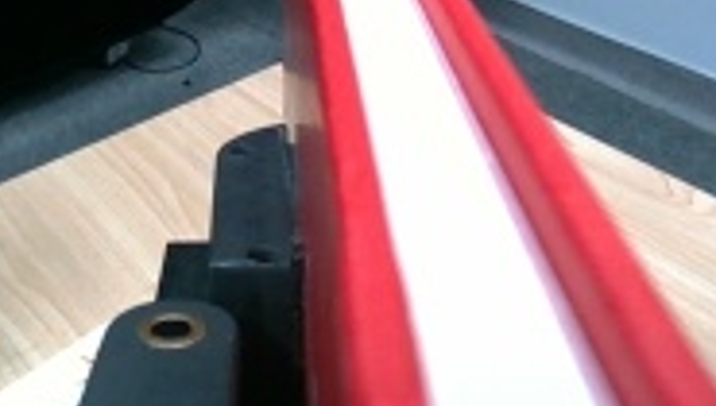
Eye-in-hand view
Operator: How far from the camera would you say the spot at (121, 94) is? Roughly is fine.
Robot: 175 cm
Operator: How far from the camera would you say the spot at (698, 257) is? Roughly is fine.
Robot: 48 cm
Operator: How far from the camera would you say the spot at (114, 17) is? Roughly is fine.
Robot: 165 cm
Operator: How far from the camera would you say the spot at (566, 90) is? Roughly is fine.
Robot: 174 cm
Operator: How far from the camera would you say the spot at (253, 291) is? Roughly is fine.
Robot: 9 cm
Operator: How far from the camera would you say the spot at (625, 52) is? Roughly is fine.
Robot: 174 cm
